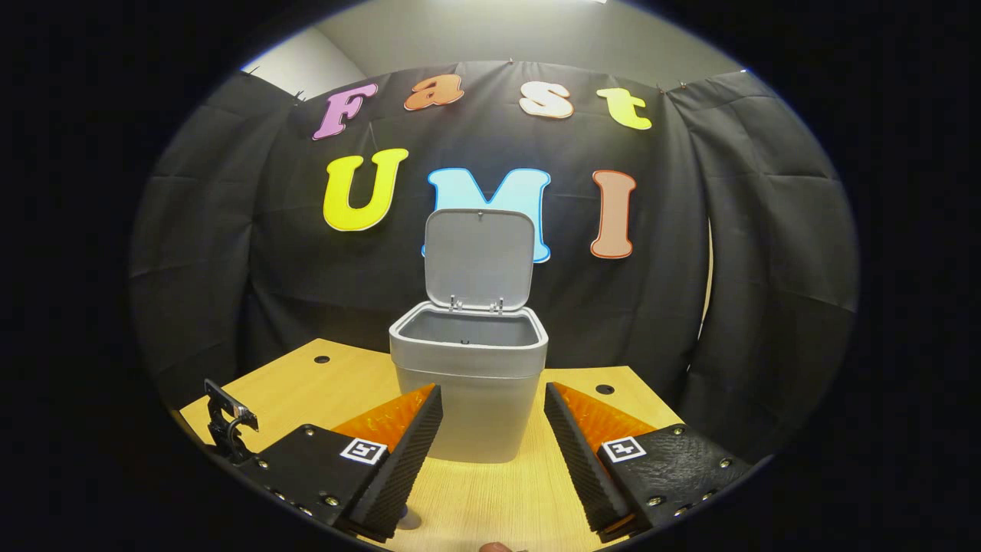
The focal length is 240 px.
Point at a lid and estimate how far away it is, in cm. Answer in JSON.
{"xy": [478, 238], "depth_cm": 40.9}
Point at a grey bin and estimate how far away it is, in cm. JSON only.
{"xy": [447, 330], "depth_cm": 44.8}
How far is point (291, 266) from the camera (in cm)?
67.1
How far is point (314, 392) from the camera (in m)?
0.408
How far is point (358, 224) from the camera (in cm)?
63.9
